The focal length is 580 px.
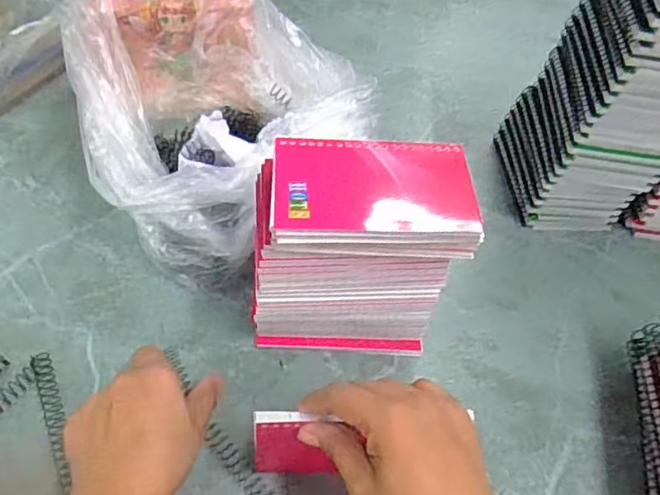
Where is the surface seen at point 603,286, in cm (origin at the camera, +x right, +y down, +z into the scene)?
(25.0, 3.5, 52.2)

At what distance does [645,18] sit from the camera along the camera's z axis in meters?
0.390

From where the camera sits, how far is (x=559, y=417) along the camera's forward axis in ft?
1.436

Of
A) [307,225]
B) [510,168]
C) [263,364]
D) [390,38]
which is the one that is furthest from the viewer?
[390,38]

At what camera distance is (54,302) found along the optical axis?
1.522 ft

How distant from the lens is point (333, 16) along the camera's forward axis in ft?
2.498

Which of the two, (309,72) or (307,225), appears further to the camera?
(309,72)

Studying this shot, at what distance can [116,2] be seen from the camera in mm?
527

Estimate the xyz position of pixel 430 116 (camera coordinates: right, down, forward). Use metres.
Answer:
(0.112, -0.145, 0.638)

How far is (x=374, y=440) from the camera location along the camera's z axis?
0.300 m

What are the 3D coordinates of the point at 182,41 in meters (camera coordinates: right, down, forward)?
(-0.142, -0.197, 0.556)

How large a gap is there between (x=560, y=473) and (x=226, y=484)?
0.767 ft

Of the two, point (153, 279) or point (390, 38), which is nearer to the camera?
point (153, 279)

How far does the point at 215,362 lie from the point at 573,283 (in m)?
0.323

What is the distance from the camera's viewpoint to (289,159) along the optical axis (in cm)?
37.9

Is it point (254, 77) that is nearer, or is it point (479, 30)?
point (254, 77)

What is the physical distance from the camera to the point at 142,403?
34.9 cm

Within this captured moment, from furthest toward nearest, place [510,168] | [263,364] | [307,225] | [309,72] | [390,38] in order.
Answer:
[390,38], [510,168], [309,72], [263,364], [307,225]

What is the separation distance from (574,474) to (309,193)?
0.903 feet

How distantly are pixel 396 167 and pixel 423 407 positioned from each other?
0.521ft

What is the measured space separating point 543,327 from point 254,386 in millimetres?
248

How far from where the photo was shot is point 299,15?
746 mm

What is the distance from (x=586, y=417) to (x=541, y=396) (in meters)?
0.035
